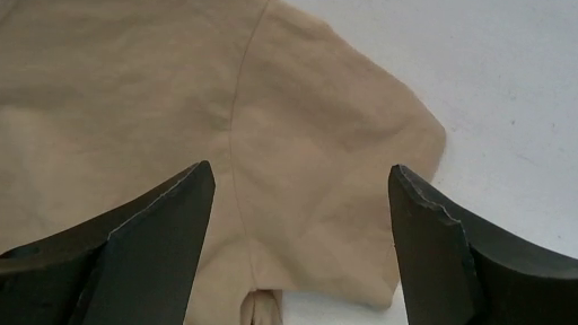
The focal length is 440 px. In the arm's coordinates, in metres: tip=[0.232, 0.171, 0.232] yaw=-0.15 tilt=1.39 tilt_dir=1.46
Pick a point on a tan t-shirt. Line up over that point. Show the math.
Tan t-shirt: at (123, 59)
Going straight down, the gripper lands at: (357, 269)
Gap right in the picture ≈ -0.128 m
Gap up in the picture ≈ 0.107 m
Picture right, in the arm's axes = (cos(yaw), sin(yaw)) = (cos(-0.15), sin(-0.15)) = (0.989, -0.149)
Picture up, in the arm's axes = (-sin(yaw), cos(yaw)) = (0.149, 0.989)
Move = gap right · picture right + gap up · picture up = -0.128 · (0.989, -0.149) + 0.107 · (0.149, 0.989) = (-0.111, 0.125) m
Goal = tip + move = (0.232, 0.171) + (-0.111, 0.125) = (0.121, 0.296) m
Length of the move = √((-0.111)² + 0.125²) = 0.167 m
Already lined up (within 0.02 m)? 0.167 ≥ 0.02, so no
